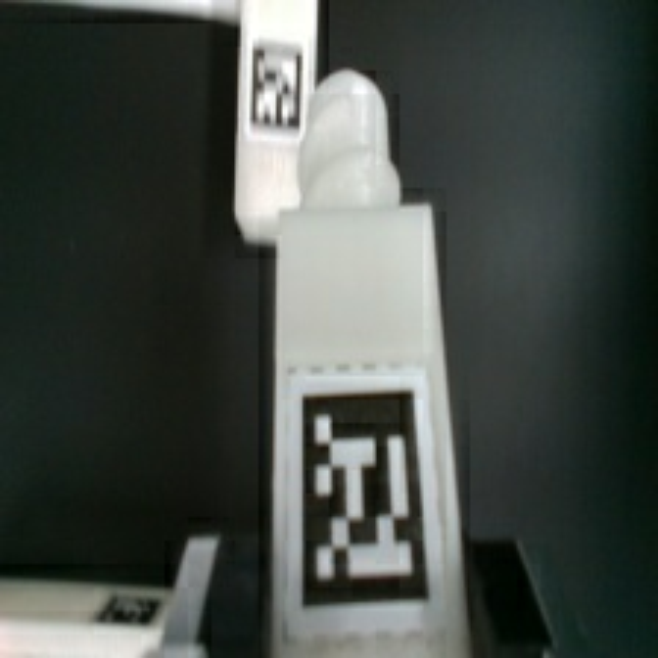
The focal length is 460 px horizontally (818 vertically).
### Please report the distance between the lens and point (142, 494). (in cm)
About 20.0 centimeters.

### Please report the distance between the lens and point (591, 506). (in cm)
About 21.6 centimeters.

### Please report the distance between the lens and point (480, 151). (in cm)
About 22.0 centimeters.

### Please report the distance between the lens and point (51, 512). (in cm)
About 19.6 centimeters.

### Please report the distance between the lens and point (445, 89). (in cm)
About 22.0 centimeters.

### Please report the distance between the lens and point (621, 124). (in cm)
About 22.7 centimeters.

